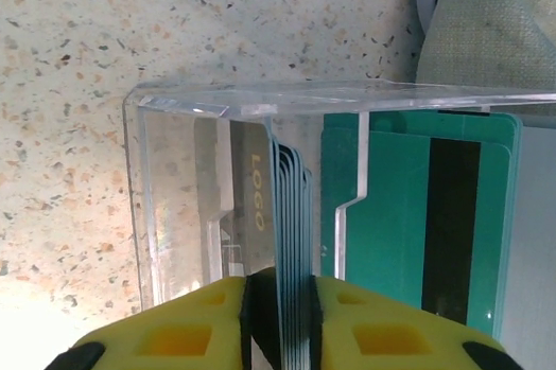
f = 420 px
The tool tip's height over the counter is 5.6 centimetres.
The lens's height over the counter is 13.3 centimetres.
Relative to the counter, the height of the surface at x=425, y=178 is 5.0 centimetres.
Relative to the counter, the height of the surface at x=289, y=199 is 6.5 centimetres.
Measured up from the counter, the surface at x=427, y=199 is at 5.2 centimetres.
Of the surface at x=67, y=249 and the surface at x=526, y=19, the surface at x=526, y=19 is higher.
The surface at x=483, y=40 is 3.9 centimetres above the counter.
